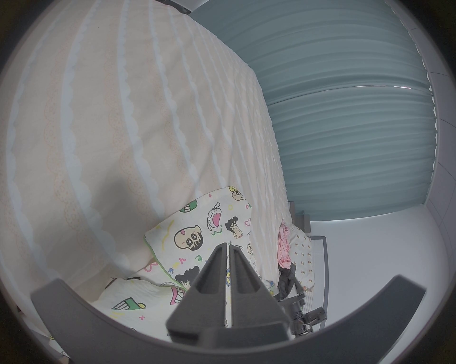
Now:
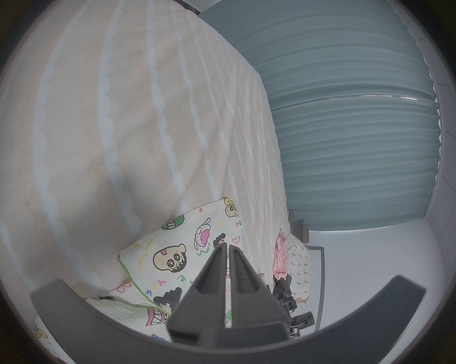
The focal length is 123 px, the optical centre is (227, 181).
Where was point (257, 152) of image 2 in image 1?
[256, 146]
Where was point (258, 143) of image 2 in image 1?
[256, 137]
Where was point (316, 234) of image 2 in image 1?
[317, 224]
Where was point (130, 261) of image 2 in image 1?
[154, 241]
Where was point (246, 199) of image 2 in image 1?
[249, 188]
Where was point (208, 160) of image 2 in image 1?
[215, 153]
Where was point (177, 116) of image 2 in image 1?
[187, 115]
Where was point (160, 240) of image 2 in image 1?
[179, 222]
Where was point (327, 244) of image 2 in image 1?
[328, 233]
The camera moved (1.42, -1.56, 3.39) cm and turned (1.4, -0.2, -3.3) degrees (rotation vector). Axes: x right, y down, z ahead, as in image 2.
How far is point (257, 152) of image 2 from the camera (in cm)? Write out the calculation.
Match in image 1: (256, 146)
Lens distortion: small
With the camera's turn undone = (256, 146) rotated by (-1.4, 0.2, 3.3) degrees = (258, 151)
Parallax in x = 258 - 257 = 1 px, too small to triangulate
Estimated depth ≈ 49.6 cm
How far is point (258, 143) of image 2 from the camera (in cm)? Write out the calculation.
Match in image 1: (256, 137)
Lens distortion: small
With the camera's turn undone = (256, 137) rotated by (-1.4, 0.2, 3.3) degrees = (259, 142)
Parallax in x = 259 - 258 = 1 px, too small to triangulate
Estimated depth ≈ 51.4 cm
